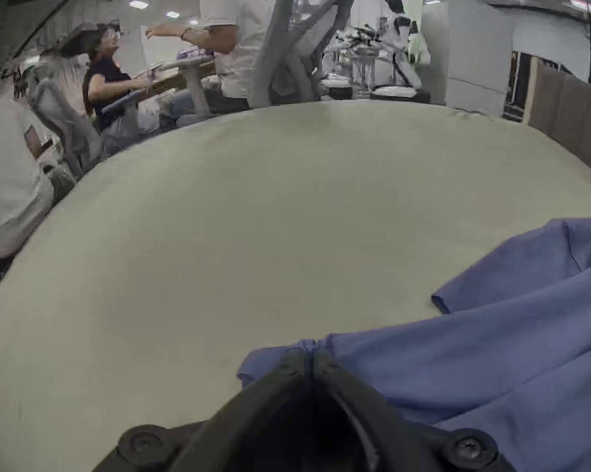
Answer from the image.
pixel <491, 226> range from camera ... 16.7cm
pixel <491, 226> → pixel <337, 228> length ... 15.4cm
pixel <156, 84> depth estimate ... 76.4cm
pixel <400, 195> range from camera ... 21.4cm
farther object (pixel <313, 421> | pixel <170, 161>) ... Pixel <170, 161>
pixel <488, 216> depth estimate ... 17.8cm
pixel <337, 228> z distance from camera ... 18.8cm
